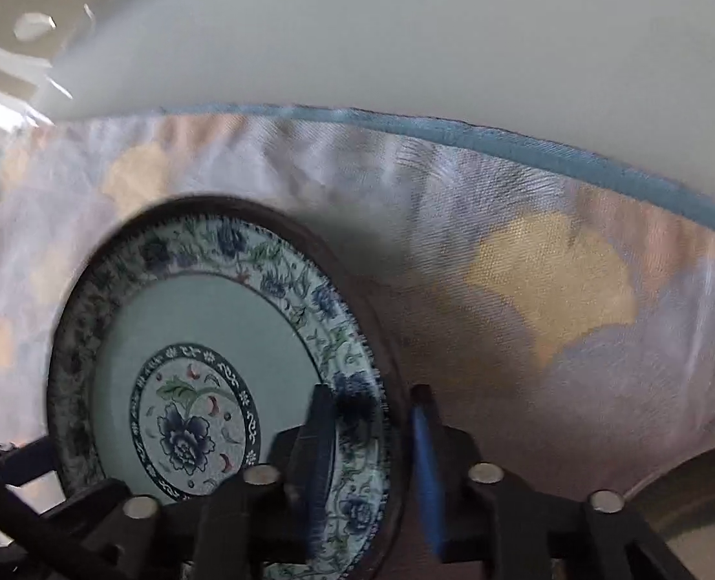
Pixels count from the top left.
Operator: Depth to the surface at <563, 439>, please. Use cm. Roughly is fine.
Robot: 12 centimeters
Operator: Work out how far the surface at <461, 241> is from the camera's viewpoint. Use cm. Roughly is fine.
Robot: 13 centimeters
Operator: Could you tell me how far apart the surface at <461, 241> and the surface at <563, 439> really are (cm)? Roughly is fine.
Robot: 8 centimeters
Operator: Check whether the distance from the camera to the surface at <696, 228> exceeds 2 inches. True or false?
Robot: True
